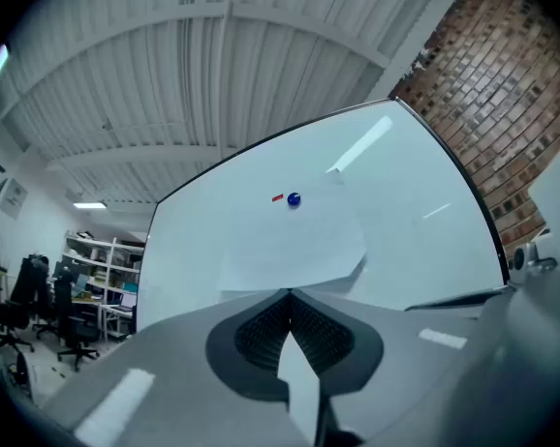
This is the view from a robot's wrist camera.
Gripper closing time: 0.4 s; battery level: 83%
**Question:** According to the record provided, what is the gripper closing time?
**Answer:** 0.4 s

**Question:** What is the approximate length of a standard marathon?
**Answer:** A standard marathon is approximately 42.2 kilometres long.

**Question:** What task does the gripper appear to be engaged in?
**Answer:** Handling a sheet of paper on a whiteboard

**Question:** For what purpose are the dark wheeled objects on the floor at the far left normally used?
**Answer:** Sitting at a desk

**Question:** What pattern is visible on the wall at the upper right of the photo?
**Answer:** The wall shows a pattern of reddish-brown bricks laid in rows.

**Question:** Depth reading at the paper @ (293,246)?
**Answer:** 0.296 m

